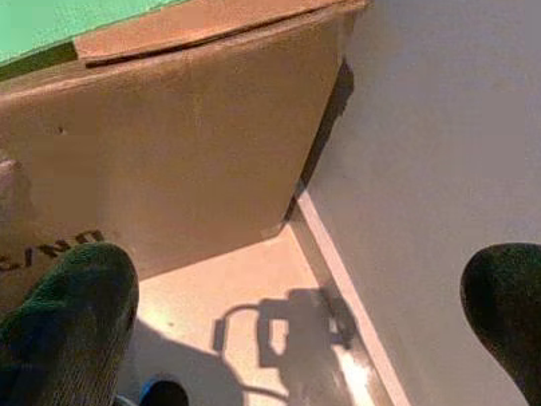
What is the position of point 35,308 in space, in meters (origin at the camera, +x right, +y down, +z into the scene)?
(-0.032, 0.015, 0.074)

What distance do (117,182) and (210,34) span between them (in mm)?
169

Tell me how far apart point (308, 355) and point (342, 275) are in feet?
0.37

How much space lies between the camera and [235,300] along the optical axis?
72.0 cm

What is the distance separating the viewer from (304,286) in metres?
0.73

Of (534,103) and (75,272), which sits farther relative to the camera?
(534,103)

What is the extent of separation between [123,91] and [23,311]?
27.3 cm

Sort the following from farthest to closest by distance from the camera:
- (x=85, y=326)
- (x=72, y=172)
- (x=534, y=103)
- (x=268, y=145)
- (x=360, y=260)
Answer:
(x=360, y=260), (x=268, y=145), (x=72, y=172), (x=534, y=103), (x=85, y=326)

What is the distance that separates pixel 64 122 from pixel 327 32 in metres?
0.17

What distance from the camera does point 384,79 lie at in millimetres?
432

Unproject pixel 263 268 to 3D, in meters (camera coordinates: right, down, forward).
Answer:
(-0.010, 0.090, 0.736)

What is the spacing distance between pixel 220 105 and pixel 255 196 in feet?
0.69

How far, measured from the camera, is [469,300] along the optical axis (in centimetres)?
10.0

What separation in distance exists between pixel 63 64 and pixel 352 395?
1.772 ft

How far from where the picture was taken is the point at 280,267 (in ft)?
2.41

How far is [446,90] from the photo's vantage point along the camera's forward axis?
1.166 feet

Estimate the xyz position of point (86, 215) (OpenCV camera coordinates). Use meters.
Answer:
(-0.158, 0.011, 0.464)

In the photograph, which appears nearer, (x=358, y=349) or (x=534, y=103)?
(x=534, y=103)

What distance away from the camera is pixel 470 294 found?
100 mm

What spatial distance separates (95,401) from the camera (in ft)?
0.25

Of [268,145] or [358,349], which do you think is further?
[358,349]

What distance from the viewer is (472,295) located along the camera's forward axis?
0.10 m

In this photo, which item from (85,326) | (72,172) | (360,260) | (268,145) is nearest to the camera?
(85,326)
